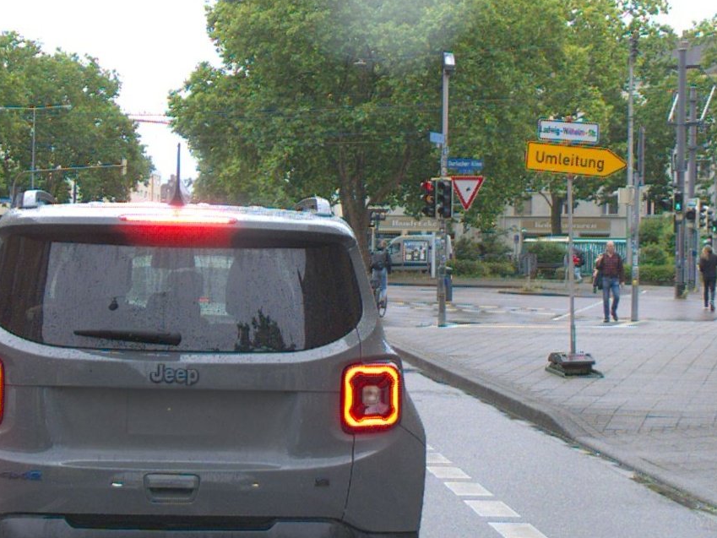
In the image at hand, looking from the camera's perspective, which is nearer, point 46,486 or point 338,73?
point 46,486

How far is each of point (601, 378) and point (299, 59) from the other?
55.8 meters

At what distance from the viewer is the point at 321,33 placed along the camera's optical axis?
71.0 m

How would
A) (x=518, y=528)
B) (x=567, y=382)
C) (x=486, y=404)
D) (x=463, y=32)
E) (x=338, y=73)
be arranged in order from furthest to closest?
(x=338, y=73)
(x=463, y=32)
(x=567, y=382)
(x=486, y=404)
(x=518, y=528)

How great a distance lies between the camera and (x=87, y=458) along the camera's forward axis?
4293mm

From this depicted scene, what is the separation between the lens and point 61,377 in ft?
14.2

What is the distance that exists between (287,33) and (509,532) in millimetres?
64205

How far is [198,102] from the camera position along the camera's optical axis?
73.6 meters

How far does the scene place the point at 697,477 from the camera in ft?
32.5

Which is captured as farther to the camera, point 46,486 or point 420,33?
point 420,33

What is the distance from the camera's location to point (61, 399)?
4.34 meters

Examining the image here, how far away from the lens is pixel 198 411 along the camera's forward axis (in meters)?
4.36

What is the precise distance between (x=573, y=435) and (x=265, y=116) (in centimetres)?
6059

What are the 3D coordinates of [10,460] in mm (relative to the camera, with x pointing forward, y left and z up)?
(4266, 1102, -580)

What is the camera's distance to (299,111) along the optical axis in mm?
71512

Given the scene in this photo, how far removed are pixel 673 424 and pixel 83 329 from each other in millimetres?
8779

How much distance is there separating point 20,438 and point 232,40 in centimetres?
6907

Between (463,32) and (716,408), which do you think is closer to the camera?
(716,408)

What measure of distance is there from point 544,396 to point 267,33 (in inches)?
2338

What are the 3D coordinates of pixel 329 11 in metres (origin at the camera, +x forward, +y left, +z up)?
(72.58, 1.57, 13.08)

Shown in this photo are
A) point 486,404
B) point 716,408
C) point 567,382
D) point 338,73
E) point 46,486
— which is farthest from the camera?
point 338,73

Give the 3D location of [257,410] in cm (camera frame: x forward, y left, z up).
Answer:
(436, 32, -43)

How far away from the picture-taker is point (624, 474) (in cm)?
1018
